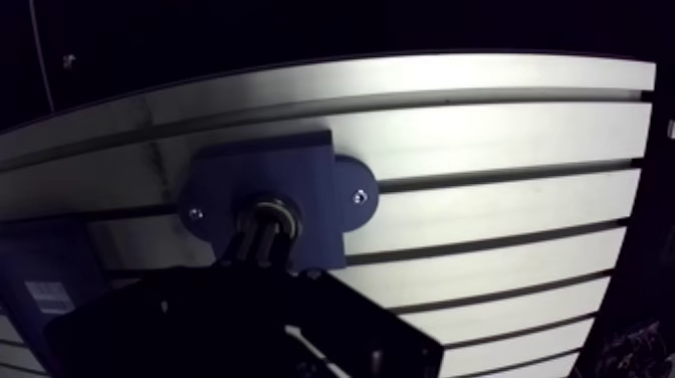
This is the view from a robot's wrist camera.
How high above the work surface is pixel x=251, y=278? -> 10.4 cm.
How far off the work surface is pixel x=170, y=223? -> 0.0 cm.
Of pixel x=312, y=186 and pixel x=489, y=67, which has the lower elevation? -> Pixel x=489, y=67.
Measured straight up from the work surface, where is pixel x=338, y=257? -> 2.6 cm.
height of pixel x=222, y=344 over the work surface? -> 13.6 cm.
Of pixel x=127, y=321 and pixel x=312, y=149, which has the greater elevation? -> Pixel x=127, y=321.
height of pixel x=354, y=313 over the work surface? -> 11.8 cm.
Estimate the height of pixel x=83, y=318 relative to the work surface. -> 13.1 cm.
